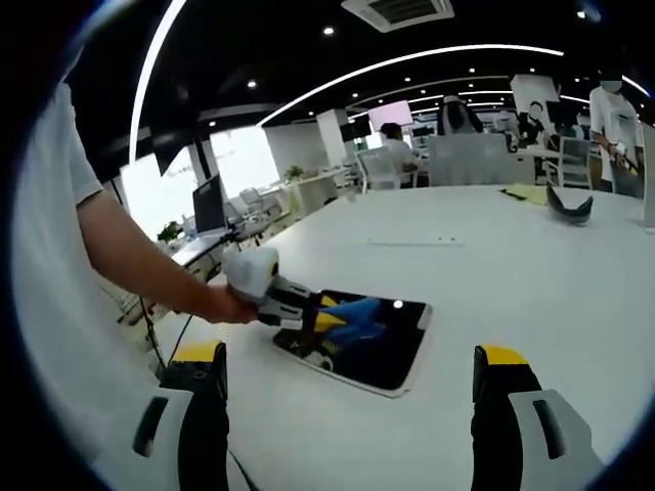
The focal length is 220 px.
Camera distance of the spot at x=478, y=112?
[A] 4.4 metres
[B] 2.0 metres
A
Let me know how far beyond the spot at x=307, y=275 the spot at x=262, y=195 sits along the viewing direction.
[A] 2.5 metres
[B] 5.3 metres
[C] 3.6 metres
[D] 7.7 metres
C
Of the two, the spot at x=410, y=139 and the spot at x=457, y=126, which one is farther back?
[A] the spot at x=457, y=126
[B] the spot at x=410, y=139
B
